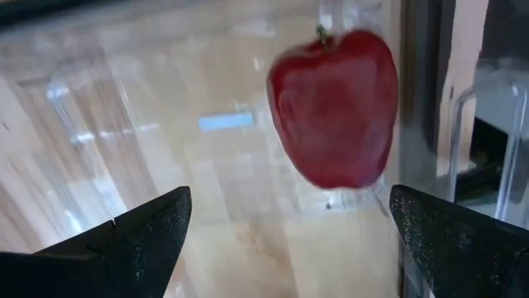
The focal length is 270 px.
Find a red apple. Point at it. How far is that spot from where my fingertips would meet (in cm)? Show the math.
Where the fingertips would meet: at (291, 198), depth: about 11.0 cm
Red apple: at (335, 108), depth: about 12.5 cm
Forward = object depth - fingertip depth = 12.5 - 11.0 = 1.5 cm
Right of the fingertips: about 2.2 cm
Down from the fingertips: about -3.9 cm
Distance = sqrt(forward^2 + right^2 + down^2) = sqrt(1.5^2 + 2.2^2 + (-3.9)^2) = 4.7 cm
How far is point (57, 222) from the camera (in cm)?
24.3
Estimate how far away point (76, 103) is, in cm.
19.3
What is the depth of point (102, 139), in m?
0.20
